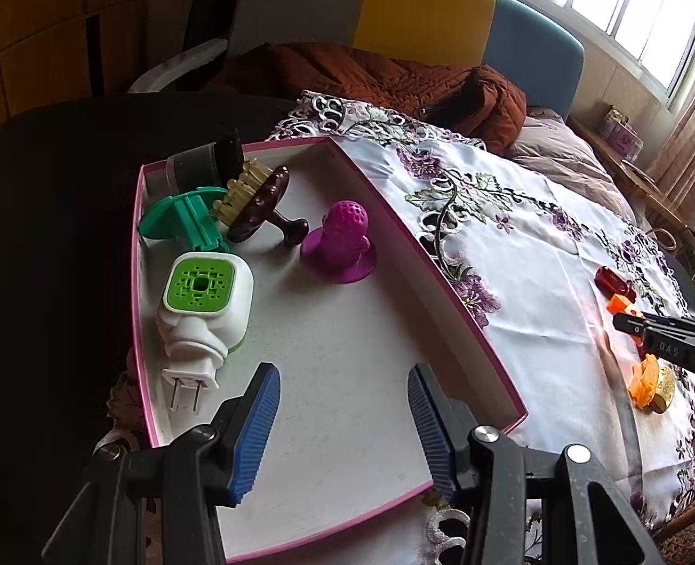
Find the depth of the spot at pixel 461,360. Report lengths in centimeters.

Roughly 20.6 centimeters

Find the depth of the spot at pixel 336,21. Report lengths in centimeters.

Roughly 71.7 centimeters

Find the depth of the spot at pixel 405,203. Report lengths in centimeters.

Roughly 32.0 centimeters

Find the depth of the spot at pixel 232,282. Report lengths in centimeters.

Roughly 16.5 centimeters

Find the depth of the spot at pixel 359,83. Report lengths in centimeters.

Roughly 62.9 centimeters

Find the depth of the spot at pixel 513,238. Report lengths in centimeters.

Roughly 32.8 centimeters

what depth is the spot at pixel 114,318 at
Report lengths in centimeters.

Roughly 18.2 centimeters

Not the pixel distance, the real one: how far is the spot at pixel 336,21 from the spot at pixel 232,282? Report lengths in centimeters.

Roughly 92.6 centimeters

